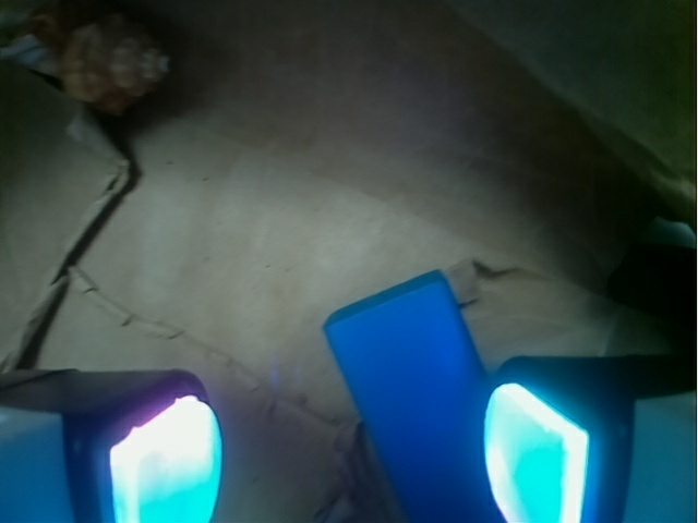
the blue block at x=420, y=393 distance from viewpoint (centimetres):
8
the surface at x=280, y=369 distance from viewpoint (centimetres):
11
the surface at x=68, y=326 distance from viewpoint (centimetres):
11
the surface at x=131, y=110 distance from viewpoint (centimetres):
11
the surface at x=223, y=105 distance from viewpoint (centimetres):
11
